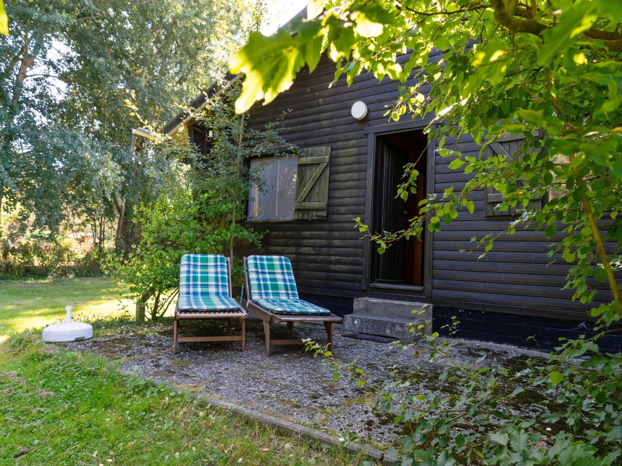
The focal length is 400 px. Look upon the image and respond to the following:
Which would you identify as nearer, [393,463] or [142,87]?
[393,463]

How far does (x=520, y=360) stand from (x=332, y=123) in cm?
414

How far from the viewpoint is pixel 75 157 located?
9.72m

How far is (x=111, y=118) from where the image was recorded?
1221cm

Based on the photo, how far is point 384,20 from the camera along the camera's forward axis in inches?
29.6

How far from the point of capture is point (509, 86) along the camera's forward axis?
1424 mm

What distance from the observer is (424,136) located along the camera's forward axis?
6715mm

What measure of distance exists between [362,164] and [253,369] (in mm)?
3531

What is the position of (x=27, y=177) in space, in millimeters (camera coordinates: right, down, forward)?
(-6933, -1350, 9859)

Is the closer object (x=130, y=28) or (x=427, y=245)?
(x=427, y=245)

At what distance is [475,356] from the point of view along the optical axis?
414 cm

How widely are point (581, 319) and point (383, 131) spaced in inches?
132

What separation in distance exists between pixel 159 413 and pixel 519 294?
399 cm

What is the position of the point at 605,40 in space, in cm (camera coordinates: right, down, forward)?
(83, -54, 114)

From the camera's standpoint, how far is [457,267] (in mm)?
5078

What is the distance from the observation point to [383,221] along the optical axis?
20.1 feet

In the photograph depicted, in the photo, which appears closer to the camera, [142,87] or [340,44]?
[340,44]

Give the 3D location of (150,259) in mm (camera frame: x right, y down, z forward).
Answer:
(-2175, 364, 5449)

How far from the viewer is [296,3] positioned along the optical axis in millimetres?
2557

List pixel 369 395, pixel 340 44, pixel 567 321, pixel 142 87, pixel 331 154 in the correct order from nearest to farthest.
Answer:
1. pixel 340 44
2. pixel 369 395
3. pixel 567 321
4. pixel 331 154
5. pixel 142 87

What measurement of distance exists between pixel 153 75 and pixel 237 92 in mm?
8345

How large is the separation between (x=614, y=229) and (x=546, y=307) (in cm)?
334

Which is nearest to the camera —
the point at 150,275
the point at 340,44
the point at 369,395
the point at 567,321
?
the point at 340,44
